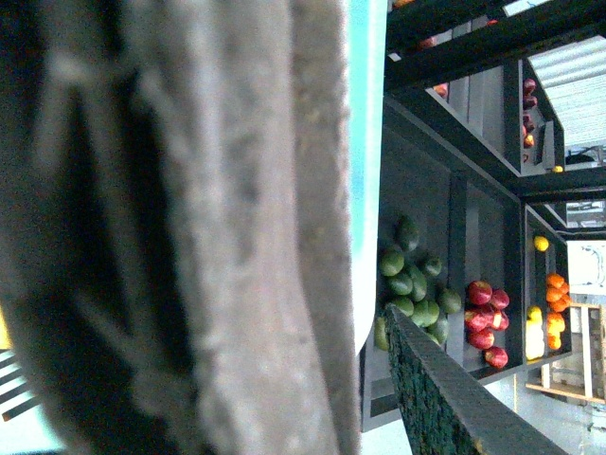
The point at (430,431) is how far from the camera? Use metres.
0.07
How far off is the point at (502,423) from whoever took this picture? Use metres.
0.06
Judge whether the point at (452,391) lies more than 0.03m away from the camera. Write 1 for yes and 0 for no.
1
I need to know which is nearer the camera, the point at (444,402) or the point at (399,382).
point at (444,402)
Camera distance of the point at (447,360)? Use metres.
0.08
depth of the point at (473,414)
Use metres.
0.06
